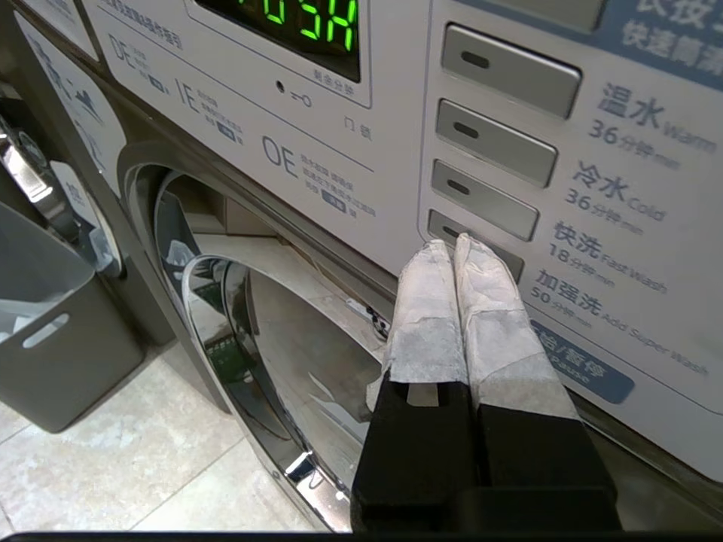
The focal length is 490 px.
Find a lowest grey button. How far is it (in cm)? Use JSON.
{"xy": [479, 134], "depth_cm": 10.7}
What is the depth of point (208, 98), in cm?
17.4
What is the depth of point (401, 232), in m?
0.145
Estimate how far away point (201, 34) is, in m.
0.155
